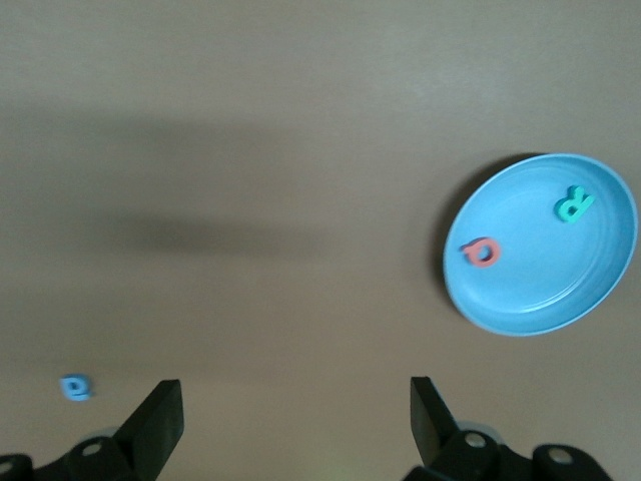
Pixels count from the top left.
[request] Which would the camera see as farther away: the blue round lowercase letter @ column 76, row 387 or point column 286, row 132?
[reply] The blue round lowercase letter @ column 76, row 387.
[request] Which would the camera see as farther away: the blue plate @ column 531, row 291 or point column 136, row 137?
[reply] The blue plate @ column 531, row 291.
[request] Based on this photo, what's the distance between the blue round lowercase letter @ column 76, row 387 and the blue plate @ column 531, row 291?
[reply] 52.6cm.
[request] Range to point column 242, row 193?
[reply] 38.0cm.
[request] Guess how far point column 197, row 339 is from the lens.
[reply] 43.3cm.
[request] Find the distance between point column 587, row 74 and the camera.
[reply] 35.8cm.
